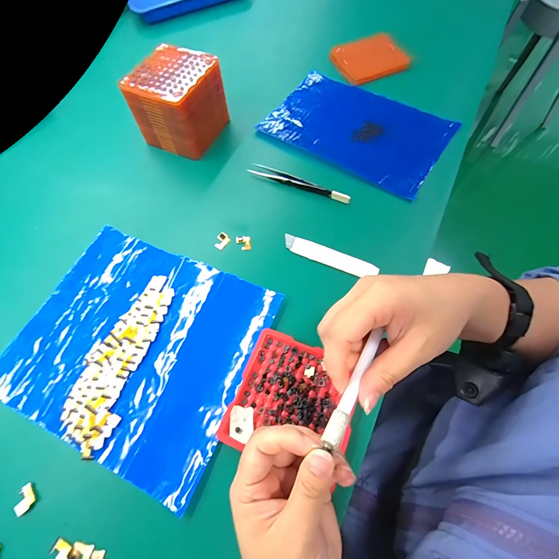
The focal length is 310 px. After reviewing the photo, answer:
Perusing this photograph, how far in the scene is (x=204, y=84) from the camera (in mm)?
348

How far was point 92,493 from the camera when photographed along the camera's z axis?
0.803 feet

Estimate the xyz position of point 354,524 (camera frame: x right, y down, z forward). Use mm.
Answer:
(69, 227, 283)

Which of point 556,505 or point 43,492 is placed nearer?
point 556,505

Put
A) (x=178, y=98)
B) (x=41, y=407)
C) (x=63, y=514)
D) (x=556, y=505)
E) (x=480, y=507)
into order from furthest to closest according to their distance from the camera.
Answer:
(x=178, y=98) > (x=41, y=407) > (x=63, y=514) > (x=480, y=507) > (x=556, y=505)

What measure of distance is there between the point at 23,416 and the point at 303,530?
26.8 cm

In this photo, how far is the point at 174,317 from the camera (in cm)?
30.5

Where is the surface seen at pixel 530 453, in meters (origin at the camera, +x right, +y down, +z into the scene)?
(0.158, 0.110, 0.192)

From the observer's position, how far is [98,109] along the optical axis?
45.7 cm

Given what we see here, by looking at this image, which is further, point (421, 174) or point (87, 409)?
point (421, 174)

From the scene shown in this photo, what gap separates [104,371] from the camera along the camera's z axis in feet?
0.932

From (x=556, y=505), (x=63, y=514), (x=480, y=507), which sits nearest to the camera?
(x=556, y=505)

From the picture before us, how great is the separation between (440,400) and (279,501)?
22.0cm

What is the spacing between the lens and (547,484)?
0.177m

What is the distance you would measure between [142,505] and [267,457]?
13.4cm

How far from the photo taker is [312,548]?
164 mm

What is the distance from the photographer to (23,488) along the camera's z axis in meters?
0.248

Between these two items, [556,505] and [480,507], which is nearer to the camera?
[556,505]

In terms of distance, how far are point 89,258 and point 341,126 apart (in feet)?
1.156

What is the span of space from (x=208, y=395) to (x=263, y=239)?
0.167 m

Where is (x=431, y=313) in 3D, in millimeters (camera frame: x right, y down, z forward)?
(94, 21, 189)

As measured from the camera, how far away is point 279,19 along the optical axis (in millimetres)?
550

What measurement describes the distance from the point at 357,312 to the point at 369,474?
0.207 metres
